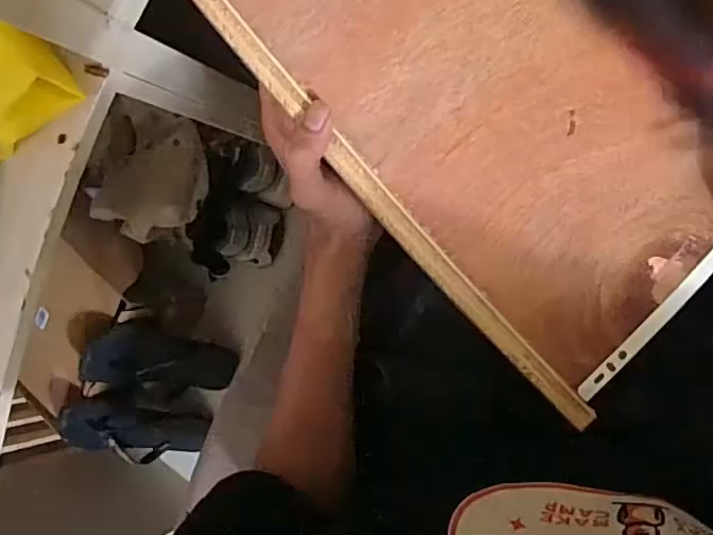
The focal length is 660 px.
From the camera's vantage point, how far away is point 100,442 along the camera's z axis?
0.931 metres

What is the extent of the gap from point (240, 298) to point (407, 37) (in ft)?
2.119

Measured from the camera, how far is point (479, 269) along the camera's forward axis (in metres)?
0.359

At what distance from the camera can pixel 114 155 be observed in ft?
3.064

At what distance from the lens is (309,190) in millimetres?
350

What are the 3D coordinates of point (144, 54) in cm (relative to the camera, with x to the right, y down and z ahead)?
(-15.7, -14.5, 43.6)

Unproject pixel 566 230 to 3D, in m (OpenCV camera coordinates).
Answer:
(0.118, -0.019, 0.356)

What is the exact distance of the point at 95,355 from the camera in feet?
2.886

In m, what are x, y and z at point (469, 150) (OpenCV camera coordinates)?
(0.062, -0.063, 0.349)

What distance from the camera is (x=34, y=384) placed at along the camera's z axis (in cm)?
94.9

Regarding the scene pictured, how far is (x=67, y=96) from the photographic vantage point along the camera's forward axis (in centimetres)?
38.7

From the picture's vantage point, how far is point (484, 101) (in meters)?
0.344

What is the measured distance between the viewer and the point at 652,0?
329mm
